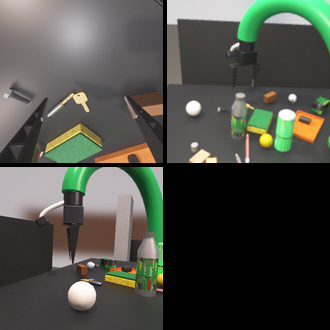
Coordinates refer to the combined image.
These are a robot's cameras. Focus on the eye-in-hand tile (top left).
The depth of the key @ (81, 99) is 21.0 cm.
For the block @ (152, 103) versus the tray @ (140, 154), the deeper object is the tray.
The 3D distance between the plug @ (59, 105) and the sponge @ (73, 145) comes to 9.6 cm.
The image puts the bolt @ (15, 96) at a depth of 19.7 cm.
The z-distance from the camera to the plug @ (59, 105) is 20.6 cm.
The camera's distance to the sponge @ (73, 145) is greater than its distance to the surface at (15, 44) by 7.4 cm.
Comparing the surface at (17, 93) and the surface at (156, 15), the smaller distance from the camera belongs to the surface at (156, 15).
